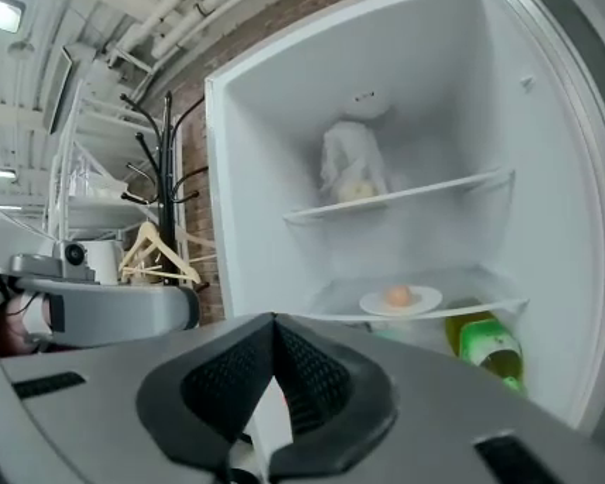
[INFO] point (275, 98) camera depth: 0.33 m
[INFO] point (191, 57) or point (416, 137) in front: Point (416, 137)
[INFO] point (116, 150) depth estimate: 1.03 m
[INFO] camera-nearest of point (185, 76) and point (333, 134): Point (333, 134)
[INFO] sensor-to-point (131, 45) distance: 0.93 m
